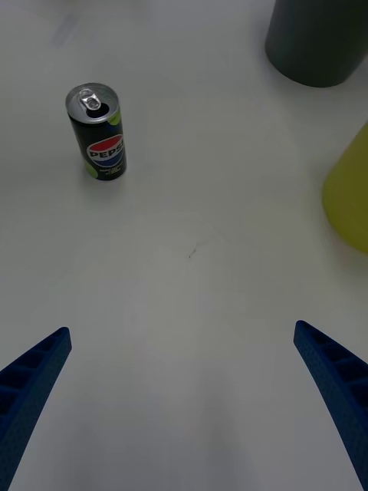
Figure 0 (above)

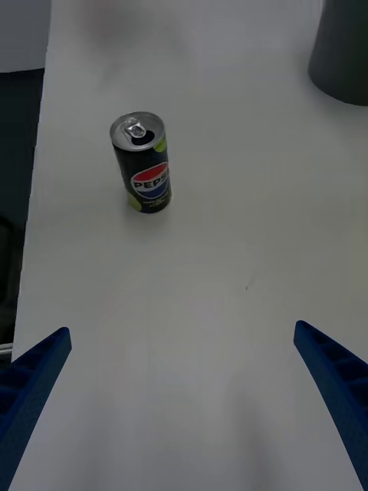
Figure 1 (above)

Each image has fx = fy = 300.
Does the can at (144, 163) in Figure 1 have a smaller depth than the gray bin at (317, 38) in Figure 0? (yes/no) yes
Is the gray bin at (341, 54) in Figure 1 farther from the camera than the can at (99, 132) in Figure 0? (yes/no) yes
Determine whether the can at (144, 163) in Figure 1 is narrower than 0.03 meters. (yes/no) no
